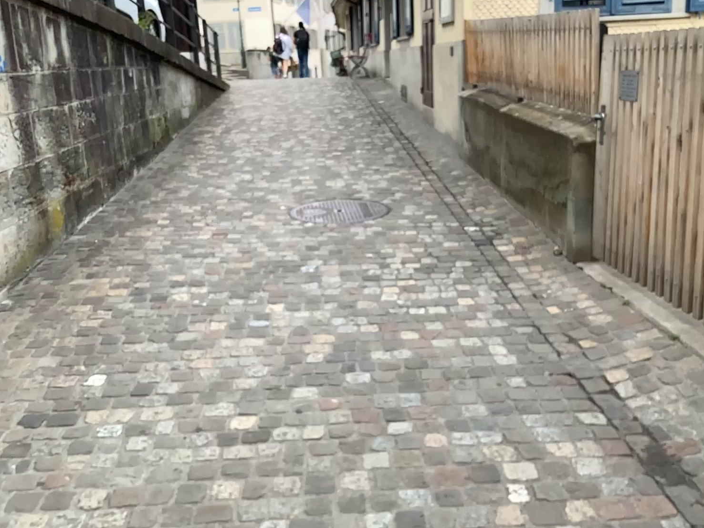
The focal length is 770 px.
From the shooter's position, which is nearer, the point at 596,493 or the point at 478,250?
the point at 596,493

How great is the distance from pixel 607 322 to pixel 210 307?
6.20 ft

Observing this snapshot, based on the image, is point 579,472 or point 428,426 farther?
point 428,426

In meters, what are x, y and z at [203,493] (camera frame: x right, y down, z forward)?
(-0.44, 0.69, 2.32)

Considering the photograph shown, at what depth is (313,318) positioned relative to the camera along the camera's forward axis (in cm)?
366

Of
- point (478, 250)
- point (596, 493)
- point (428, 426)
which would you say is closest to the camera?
point (596, 493)

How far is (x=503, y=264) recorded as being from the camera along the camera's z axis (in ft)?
14.4

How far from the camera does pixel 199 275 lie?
4259mm

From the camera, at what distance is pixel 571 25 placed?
432 centimetres

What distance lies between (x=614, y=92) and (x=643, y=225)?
2.34 ft

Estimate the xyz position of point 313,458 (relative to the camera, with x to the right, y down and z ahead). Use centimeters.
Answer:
(-12, 63, 250)

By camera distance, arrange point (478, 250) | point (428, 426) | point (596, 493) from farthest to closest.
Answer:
1. point (478, 250)
2. point (428, 426)
3. point (596, 493)

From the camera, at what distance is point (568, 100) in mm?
4466

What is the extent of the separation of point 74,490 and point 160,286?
6.05ft

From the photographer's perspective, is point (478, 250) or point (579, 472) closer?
point (579, 472)

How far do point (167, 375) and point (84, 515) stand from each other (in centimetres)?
89

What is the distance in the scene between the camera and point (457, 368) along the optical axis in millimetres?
3132

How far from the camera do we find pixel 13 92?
4203 mm

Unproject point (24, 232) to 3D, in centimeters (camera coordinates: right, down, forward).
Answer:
(-178, -17, 425)

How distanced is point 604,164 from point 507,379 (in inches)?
60.7

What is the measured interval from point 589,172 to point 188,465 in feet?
8.66

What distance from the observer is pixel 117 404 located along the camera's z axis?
9.38 ft

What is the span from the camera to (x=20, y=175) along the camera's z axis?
4250mm
